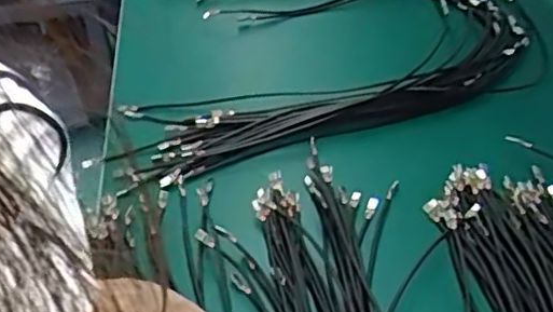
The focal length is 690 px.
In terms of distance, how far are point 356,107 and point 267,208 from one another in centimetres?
17.4

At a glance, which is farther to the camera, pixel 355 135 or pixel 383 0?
pixel 383 0

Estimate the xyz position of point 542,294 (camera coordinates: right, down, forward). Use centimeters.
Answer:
(21.4, 11.1, 58.3)

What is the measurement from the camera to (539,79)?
2.644ft

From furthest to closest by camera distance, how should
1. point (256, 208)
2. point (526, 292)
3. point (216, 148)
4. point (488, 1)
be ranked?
1. point (488, 1)
2. point (216, 148)
3. point (256, 208)
4. point (526, 292)

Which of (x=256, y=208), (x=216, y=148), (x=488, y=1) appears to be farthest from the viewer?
(x=488, y=1)

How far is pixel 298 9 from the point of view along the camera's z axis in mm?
954

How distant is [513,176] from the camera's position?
0.695 meters

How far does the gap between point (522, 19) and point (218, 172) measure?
1.500ft

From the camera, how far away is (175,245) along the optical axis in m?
0.651

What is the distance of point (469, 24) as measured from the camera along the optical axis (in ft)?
2.962

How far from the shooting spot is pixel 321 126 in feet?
2.480

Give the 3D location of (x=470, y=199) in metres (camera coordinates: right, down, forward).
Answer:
(0.182, 0.040, 0.669)

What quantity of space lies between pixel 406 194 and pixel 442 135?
0.326 feet

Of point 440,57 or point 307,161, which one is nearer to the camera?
point 307,161

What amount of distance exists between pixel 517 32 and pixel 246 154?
1.293 ft

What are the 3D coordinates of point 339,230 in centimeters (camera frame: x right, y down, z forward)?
(5.5, 6.6, 62.9)

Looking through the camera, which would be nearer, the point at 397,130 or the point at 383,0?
the point at 397,130

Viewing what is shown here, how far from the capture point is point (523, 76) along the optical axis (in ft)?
2.655

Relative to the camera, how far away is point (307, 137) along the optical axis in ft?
2.442

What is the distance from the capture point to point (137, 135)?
757 mm

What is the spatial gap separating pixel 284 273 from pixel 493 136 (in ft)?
0.917

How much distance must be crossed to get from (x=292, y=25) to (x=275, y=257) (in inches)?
16.72
